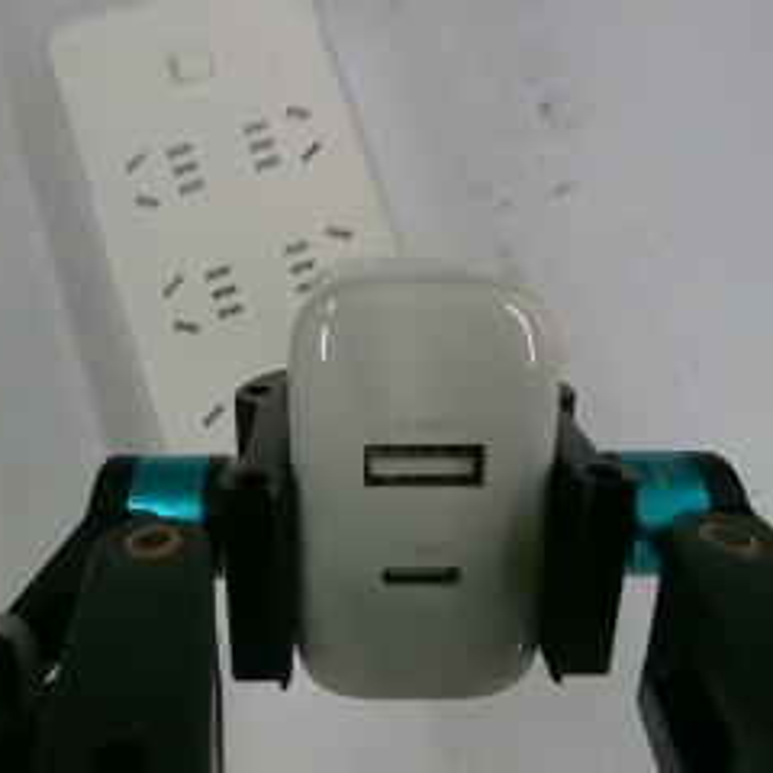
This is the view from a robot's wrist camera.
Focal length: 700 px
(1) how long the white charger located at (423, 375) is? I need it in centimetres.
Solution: ~5.4 cm
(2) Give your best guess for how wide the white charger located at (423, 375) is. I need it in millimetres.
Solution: ~30 mm
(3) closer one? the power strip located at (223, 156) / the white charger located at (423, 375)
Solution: the white charger
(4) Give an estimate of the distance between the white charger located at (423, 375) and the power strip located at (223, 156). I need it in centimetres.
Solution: ~16.3 cm
